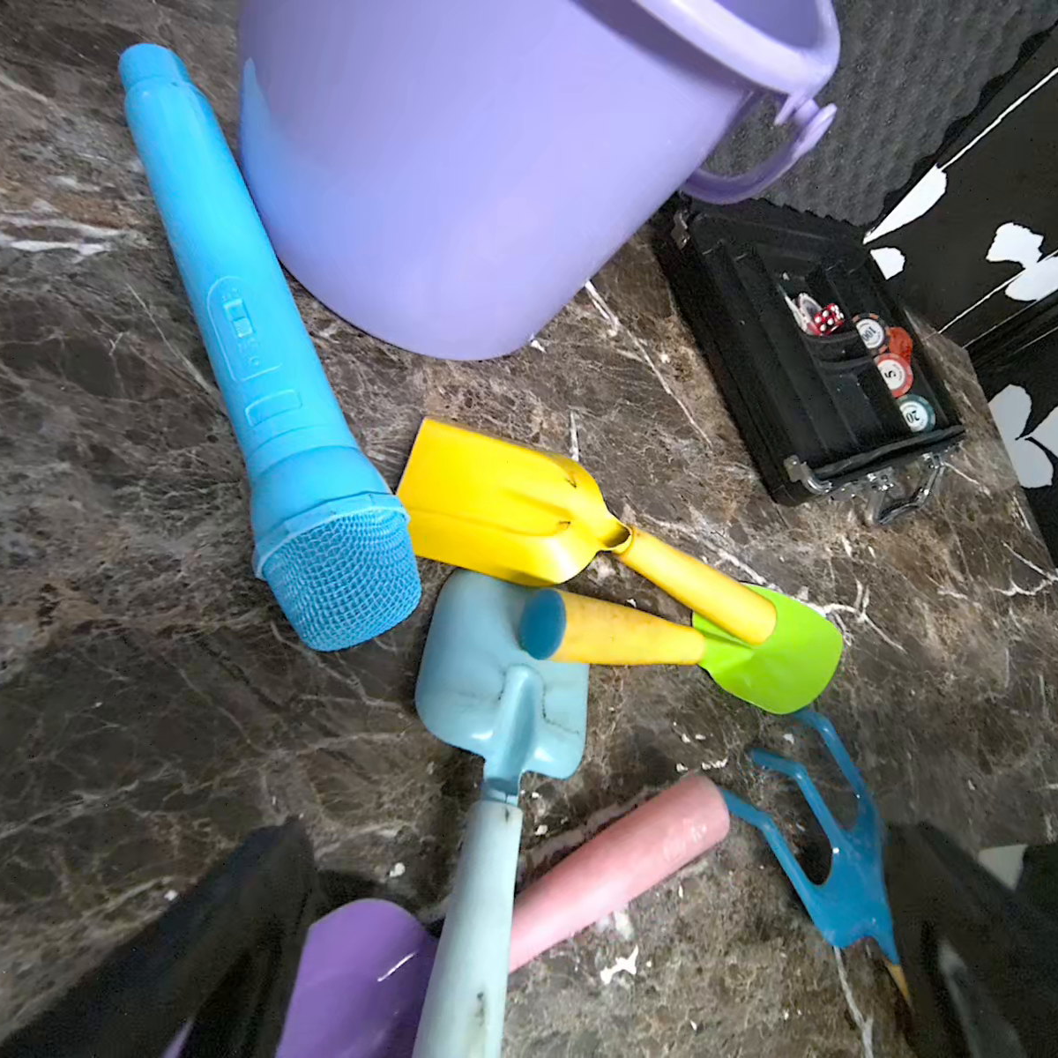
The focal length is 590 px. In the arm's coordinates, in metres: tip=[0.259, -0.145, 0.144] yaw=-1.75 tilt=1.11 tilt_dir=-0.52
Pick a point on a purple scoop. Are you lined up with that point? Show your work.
Purple scoop: at (358, 981)
Going straight down, the gripper lands at: (364, 871)
Error right in the picture ≈ 0.002 m
Error up in the picture ≈ -0.026 m
Picture right, in the arm's axes = (cos(yaw), sin(yaw)) = (cos(-1.75), sin(-1.75)) = (-0.178, -0.984)
Picture up, in the arm's axes = (-sin(yaw), cos(yaw)) = (0.984, -0.178)
Move = error right × picture right + error up × picture up = 0.002 × (-0.178, -0.984) + (-0.026) × (0.984, -0.178) = (-0.026, 0.003) m
Goal = tip + move = (0.259, -0.145) + (-0.026, 0.003) = (0.233, -0.142) m
Distance to move = √((-0.026)² + 0.003²) = 0.026 m
Lined up (within 0.02 m)? 0.026 ≥ 0.02, so no
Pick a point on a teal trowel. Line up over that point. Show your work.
Teal trowel: at (498, 687)
Going straight down, the gripper lands at: (364, 871)
Error right in the picture ≈ 0.027 m
Error up in the picture ≈ 0.053 m
Picture right, in the arm's axes = (cos(yaw), sin(yaw)) = (cos(-1.75), sin(-1.75)) = (-0.178, -0.984)
Picture up, in the arm's axes = (-sin(yaw), cos(yaw)) = (0.984, -0.178)
Move = error right × picture right + error up × picture up = 0.027 × (-0.178, -0.984) + 0.053 × (0.984, -0.178) = (0.047, -0.036) m
Goal = tip + move = (0.259, -0.145) + (0.047, -0.036) = (0.306, -0.181) m
Distance to move = √(0.047² + (-0.036)²) = 0.059 m
Lined up before moving (within 0.02 m)? 0.059 ≥ 0.02, so no
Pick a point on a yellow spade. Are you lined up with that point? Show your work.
Yellow spade: at (498, 499)
Going straight down, the gripper lands at: (364, 871)
Error right in the picture ≈ 0.024 m
Error up in the picture ≈ 0.127 m
Picture right, in the arm's axes = (cos(yaw), sin(yaw)) = (cos(-1.75), sin(-1.75)) = (-0.178, -0.984)
Picture up, in the arm's axes = (-sin(yaw), cos(yaw)) = (0.984, -0.178)
Move = error right × picture right + error up × picture up = 0.024 × (-0.178, -0.984) + 0.127 × (0.984, -0.178) = (0.121, -0.046) m
Goal = tip + move = (0.259, -0.145) + (0.121, -0.046) = (0.380, -0.191) m
Distance to move = √(0.121² + (-0.046)²) = 0.129 m
Lined up (within 0.02 m)? 0.129 ≥ 0.02, so no
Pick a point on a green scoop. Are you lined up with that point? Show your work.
Green scoop: at (772, 653)
Going straight down, the gripper lands at: (364, 871)
Error right in the picture ≈ 0.190 m
Error up in the picture ≈ 0.097 m
Picture right, in the arm's axes = (cos(yaw), sin(yaw)) = (cos(-1.75), sin(-1.75)) = (-0.178, -0.984)
Picture up, in the arm's axes = (-sin(yaw), cos(yaw)) = (0.984, -0.178)
Move = error right × picture right + error up × picture up = 0.190 × (-0.178, -0.984) + 0.097 × (0.984, -0.178) = (0.062, -0.204) m
Goal = tip + move = (0.259, -0.145) + (0.062, -0.204) = (0.321, -0.349) m
Distance to move = √(0.062² + (-0.204)²) = 0.213 m
Lined up (within 0.02 m)? 0.213 ≥ 0.02, so no
